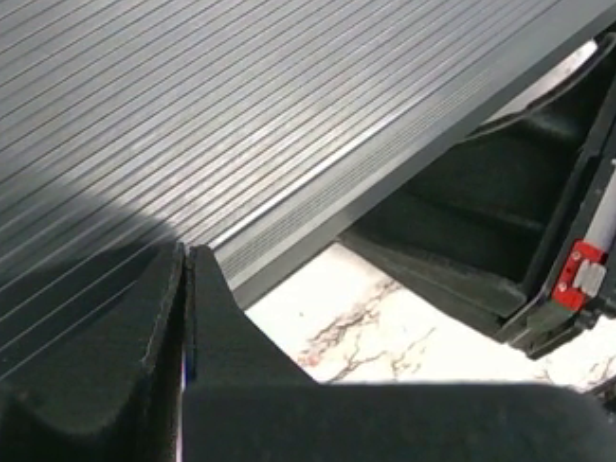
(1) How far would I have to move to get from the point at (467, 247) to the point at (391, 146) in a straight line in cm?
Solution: Around 7.9 centimeters.
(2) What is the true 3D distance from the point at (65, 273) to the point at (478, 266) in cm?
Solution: About 14.2 centimeters.
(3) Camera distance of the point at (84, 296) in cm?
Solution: Approximately 13.9 centimeters.
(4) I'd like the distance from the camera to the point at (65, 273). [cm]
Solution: 13.6 centimeters from the camera.
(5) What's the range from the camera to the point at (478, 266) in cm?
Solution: Roughly 23.9 centimeters from the viewpoint.
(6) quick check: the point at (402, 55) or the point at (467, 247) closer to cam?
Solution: The point at (402, 55) is nearer.
